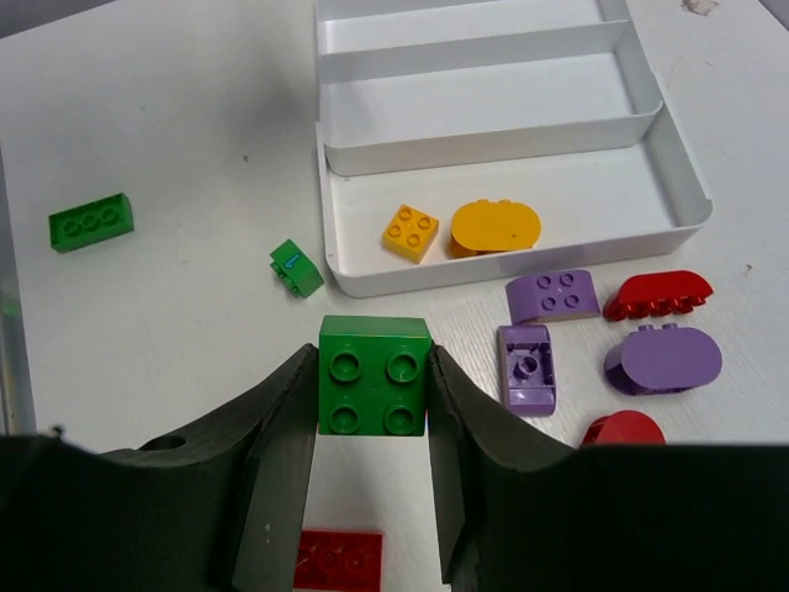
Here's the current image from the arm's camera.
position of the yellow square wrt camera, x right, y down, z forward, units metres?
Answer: (0.011, -0.050, 0.353)
